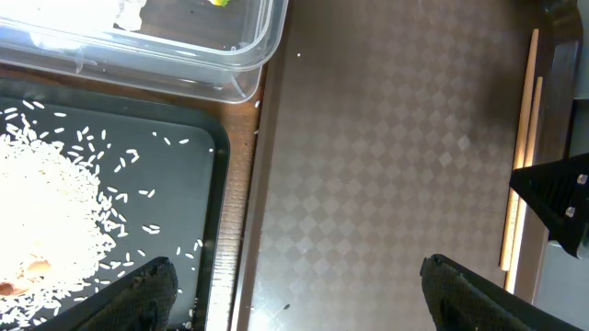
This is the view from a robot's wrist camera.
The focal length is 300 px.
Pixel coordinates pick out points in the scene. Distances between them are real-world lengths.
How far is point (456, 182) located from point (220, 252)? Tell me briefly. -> I get 22.6 centimetres.
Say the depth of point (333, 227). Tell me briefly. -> Its depth is about 25.8 centimetres.
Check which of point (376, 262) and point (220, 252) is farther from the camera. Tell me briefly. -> Point (376, 262) is the more distant one.
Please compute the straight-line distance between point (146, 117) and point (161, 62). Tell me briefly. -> Somewhere around 4.1 centimetres.
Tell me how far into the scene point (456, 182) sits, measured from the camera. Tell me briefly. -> That's 28.6 centimetres.
